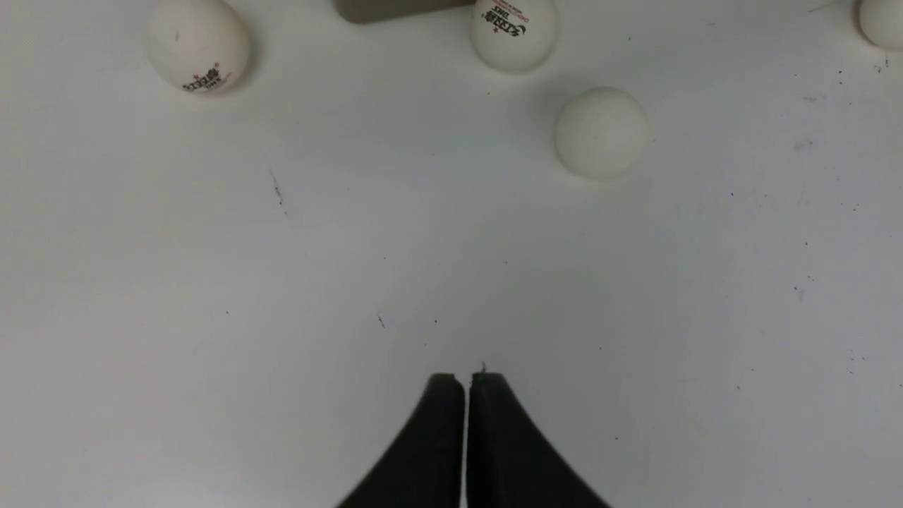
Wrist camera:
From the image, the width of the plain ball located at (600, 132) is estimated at 4cm.
